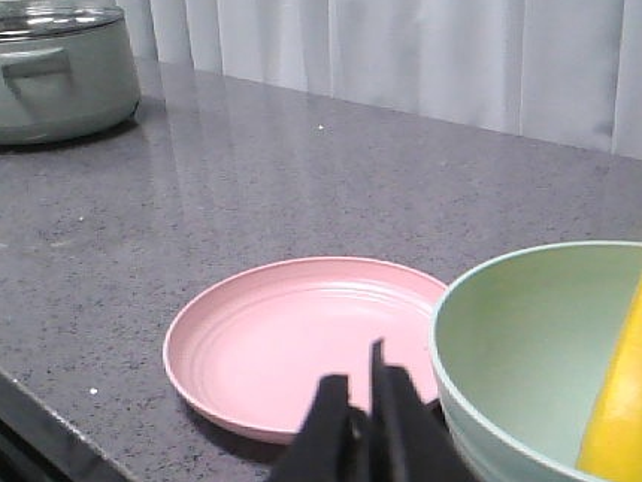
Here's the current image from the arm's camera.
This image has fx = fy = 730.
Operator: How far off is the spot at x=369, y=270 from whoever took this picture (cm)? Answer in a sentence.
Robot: I'd estimate 55.3 cm.
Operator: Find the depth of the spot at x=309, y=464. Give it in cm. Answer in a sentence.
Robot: It's about 8.6 cm away.
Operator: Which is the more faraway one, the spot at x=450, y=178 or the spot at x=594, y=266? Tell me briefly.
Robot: Farther: the spot at x=450, y=178
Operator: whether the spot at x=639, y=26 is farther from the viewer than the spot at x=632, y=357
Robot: yep
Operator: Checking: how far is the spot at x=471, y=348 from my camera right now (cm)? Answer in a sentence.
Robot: I'd estimate 37.7 cm.
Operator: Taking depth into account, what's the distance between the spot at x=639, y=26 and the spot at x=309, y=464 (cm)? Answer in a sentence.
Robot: That's roughly 76.9 cm.
